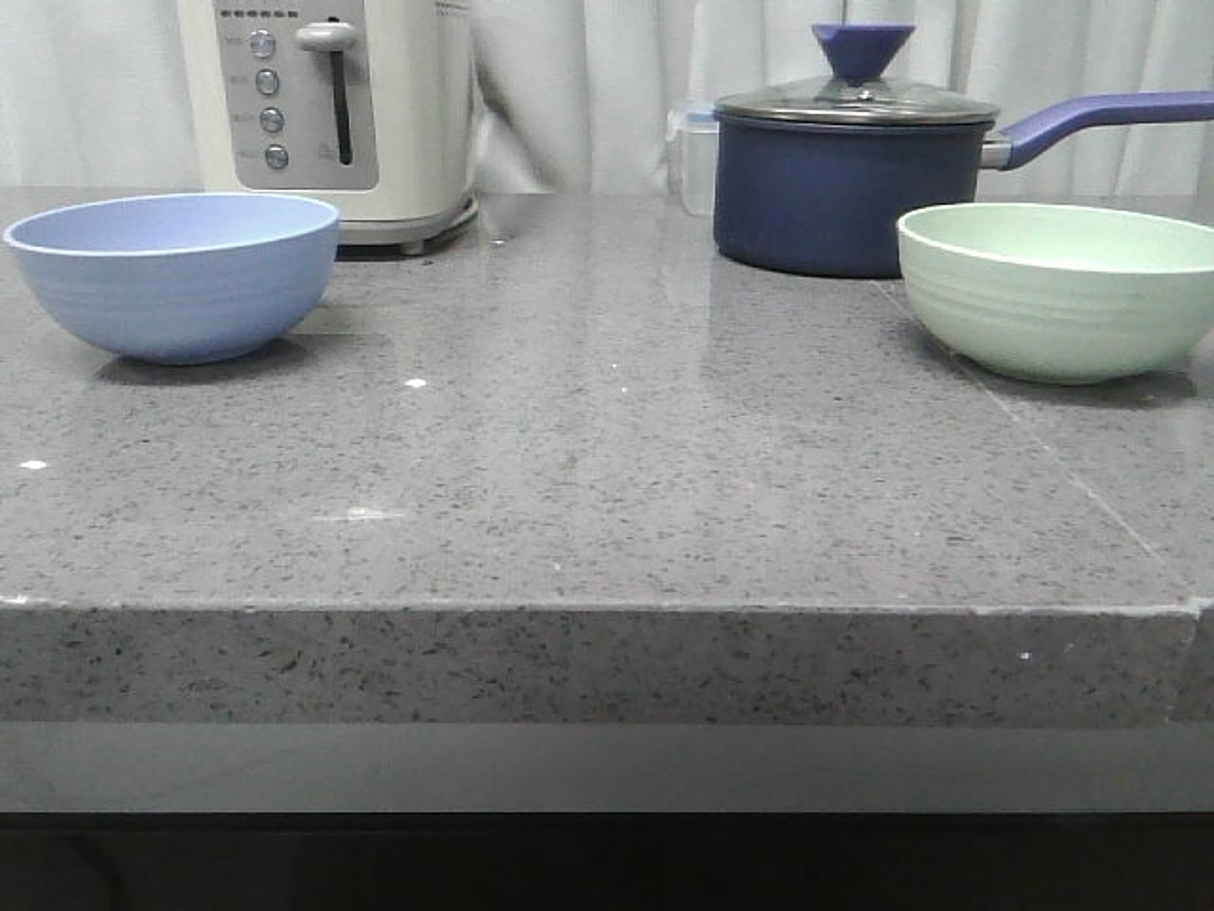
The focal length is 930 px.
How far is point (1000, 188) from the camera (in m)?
0.826
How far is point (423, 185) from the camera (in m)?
0.577
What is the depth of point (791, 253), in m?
0.546
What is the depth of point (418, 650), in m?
0.248
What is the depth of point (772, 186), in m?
0.542
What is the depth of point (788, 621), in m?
0.245
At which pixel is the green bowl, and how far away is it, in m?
(1061, 295), 0.341 m
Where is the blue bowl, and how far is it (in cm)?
(148, 278), 35.6 cm
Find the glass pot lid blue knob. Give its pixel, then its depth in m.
(862, 54), 0.553 m
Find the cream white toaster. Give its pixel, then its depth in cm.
(363, 109), 54.4 cm
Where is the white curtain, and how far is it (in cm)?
(570, 95), 83.8 cm
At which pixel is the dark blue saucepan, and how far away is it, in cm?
(822, 179), 52.5 cm
